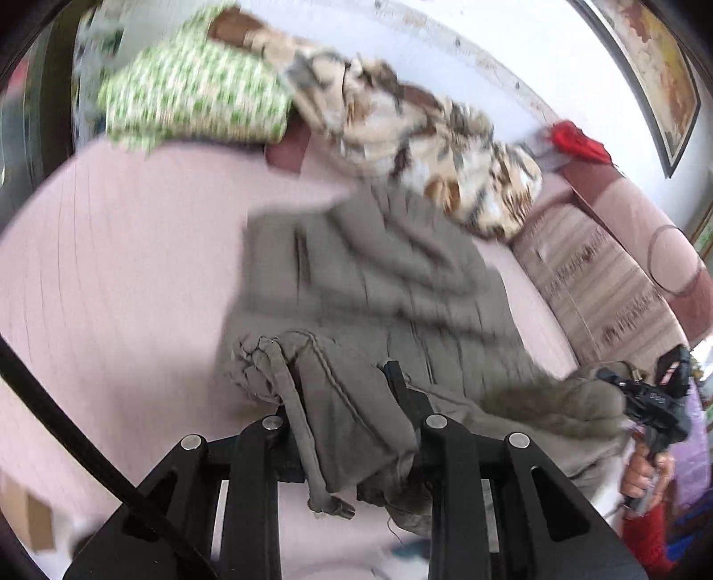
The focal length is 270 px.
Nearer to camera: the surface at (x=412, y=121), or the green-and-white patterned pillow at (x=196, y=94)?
the green-and-white patterned pillow at (x=196, y=94)
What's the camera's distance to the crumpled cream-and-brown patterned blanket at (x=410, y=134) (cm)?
62.2 cm
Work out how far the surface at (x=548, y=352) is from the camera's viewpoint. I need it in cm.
55.1 cm
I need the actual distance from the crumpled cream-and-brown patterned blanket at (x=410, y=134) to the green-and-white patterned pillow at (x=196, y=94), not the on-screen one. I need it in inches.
21.1 in
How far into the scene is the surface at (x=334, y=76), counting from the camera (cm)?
52.4 cm
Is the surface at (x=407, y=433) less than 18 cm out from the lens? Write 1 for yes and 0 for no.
1
